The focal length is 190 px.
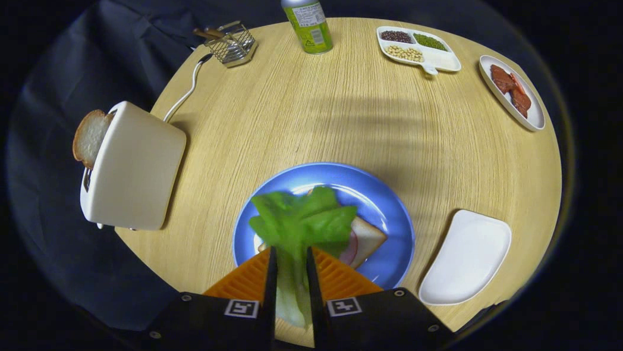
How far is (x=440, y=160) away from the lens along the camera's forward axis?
215 millimetres

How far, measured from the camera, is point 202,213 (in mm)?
277

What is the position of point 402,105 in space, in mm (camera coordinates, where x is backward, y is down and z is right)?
(-246, -115, 136)

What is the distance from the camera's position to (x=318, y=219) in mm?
177

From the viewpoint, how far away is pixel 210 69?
40.1cm

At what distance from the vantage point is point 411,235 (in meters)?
0.173

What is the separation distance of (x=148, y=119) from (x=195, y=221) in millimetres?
213

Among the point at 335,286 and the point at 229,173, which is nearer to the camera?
the point at 335,286

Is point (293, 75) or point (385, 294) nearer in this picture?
point (385, 294)

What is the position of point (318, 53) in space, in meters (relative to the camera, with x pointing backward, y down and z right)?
(-0.310, -0.269, 0.021)

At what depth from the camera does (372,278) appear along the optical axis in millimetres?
189

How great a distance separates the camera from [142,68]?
0.505 metres

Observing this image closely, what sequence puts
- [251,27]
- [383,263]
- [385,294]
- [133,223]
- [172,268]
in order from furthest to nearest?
[251,27] → [172,268] → [133,223] → [383,263] → [385,294]

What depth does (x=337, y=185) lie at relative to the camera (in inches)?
8.75

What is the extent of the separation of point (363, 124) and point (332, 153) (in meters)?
0.065

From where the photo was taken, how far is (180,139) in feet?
0.990

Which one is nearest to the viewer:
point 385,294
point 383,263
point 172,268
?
point 385,294

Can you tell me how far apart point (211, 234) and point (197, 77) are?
0.472 m

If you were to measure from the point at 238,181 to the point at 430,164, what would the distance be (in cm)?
27.0

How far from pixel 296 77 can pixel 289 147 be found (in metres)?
0.161

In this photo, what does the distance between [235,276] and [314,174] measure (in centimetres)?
15.4

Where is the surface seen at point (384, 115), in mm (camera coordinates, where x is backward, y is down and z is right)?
(-250, -96, 105)

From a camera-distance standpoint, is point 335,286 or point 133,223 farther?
point 133,223
